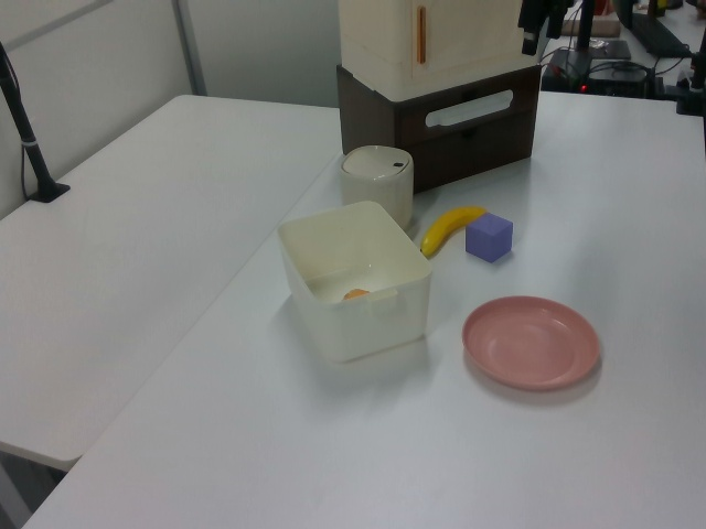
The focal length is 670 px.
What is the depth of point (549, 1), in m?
1.001
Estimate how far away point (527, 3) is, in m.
0.982
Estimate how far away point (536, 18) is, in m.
0.986
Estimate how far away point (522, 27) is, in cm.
99.9
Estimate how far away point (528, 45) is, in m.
1.026
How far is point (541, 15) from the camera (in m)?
1.004
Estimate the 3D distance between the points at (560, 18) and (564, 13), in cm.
0.9
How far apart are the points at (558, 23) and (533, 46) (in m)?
0.093
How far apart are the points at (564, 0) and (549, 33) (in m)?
0.069
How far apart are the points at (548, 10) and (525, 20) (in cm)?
3.5
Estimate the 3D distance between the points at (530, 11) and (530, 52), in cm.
6.7
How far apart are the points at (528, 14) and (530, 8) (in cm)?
3.3
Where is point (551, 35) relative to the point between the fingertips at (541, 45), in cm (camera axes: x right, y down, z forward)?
2.4, -2.5, 2.6
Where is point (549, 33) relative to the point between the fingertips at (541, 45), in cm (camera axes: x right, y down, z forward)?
2.2, -2.8, 2.6
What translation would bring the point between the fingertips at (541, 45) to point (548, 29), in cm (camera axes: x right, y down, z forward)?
1.9, -3.4, 2.3
